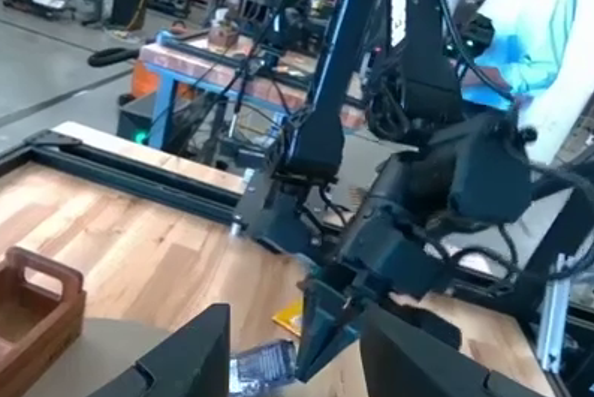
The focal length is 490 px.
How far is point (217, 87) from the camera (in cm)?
183.9
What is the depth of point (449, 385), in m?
0.071
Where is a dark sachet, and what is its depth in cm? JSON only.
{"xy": [262, 366], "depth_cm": 40.6}
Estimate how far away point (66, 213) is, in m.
0.619
